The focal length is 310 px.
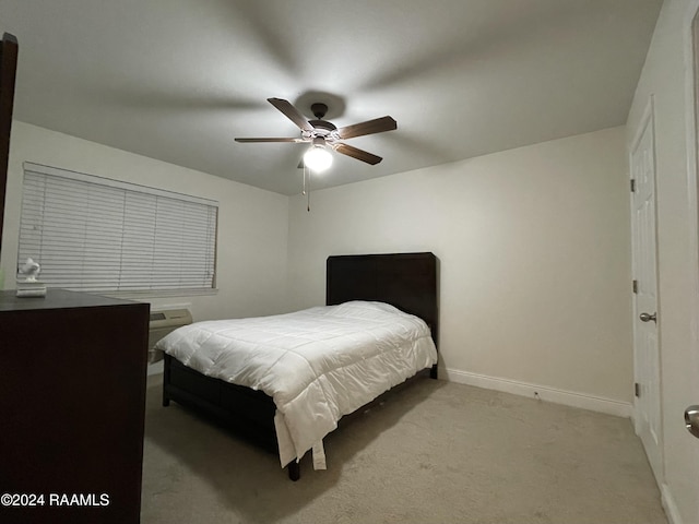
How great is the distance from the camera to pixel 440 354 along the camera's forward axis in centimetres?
350

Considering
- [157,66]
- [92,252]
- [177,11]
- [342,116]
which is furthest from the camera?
[92,252]

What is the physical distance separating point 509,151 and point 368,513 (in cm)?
324

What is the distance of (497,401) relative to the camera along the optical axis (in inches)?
113

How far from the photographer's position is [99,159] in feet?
10.3

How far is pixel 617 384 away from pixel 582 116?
7.24 ft

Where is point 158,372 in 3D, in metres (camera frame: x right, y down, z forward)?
(-2.13, 1.24, 3.52)

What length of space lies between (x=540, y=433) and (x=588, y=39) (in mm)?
2533

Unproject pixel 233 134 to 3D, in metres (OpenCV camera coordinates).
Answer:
(-1.08, -1.18, 2.91)

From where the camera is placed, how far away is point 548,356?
9.53 feet

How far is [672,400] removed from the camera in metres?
1.46

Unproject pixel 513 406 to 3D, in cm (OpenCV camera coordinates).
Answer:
(144, 127, 275)

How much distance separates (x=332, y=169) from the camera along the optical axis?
3840 millimetres

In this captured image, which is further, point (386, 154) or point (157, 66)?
point (386, 154)

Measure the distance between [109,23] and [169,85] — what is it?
0.52m

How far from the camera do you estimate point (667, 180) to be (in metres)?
1.47

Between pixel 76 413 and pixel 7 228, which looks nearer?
pixel 76 413

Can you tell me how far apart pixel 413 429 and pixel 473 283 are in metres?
1.66

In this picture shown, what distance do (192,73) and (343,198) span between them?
2.60m

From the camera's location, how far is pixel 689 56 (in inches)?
42.8

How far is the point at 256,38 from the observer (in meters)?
1.75

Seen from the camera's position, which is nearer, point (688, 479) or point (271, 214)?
point (688, 479)

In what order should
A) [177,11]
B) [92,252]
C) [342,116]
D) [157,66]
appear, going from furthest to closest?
[92,252], [342,116], [157,66], [177,11]
